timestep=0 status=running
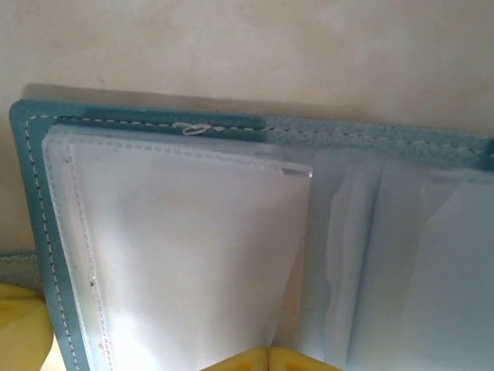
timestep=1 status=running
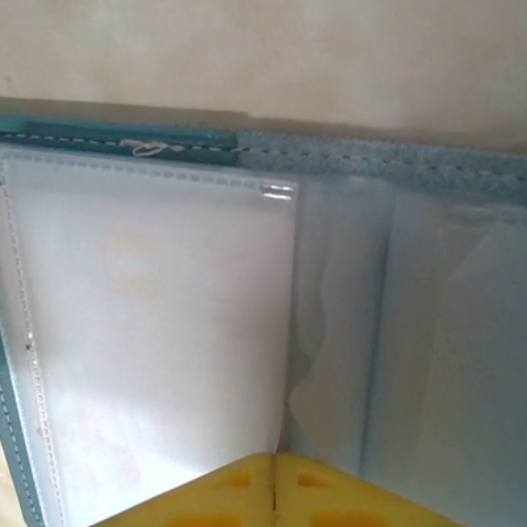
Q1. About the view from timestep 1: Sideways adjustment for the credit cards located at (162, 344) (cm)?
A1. My estimate is 2.1 cm left.

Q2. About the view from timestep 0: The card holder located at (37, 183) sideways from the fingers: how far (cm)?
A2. Best guess: 5.7 cm left.

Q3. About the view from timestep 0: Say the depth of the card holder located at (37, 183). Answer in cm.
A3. Maybe 9.0 cm.

